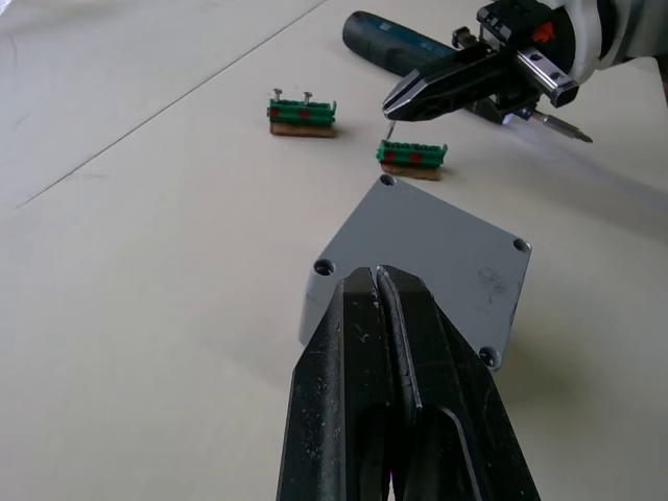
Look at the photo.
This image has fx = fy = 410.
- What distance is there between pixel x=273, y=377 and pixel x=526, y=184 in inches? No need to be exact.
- 9in
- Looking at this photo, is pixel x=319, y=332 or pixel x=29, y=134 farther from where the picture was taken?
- pixel x=29, y=134
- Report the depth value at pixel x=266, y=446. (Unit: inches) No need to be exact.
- 7in
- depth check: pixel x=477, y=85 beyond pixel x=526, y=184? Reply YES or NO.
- NO
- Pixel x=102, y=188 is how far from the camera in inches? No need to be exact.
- 9in
